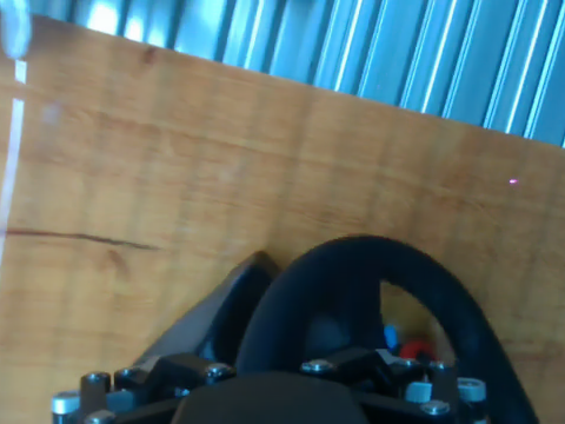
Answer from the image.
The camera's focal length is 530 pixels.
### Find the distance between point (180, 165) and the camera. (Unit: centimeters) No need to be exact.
Along the camera's viewing axis, point (180, 165) is 45 centimeters out.

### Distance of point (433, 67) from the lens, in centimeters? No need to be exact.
Point (433, 67) appears at a camera distance of 46 centimeters.

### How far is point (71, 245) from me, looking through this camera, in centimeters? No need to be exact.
Point (71, 245) appears at a camera distance of 44 centimeters.

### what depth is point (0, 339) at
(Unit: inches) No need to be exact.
From where the picture was taken, point (0, 339) is about 18 inches away.

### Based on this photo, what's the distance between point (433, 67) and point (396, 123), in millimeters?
The straight-line distance between point (433, 67) and point (396, 123) is 58 millimeters.

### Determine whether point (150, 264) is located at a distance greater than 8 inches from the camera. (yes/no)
Yes.

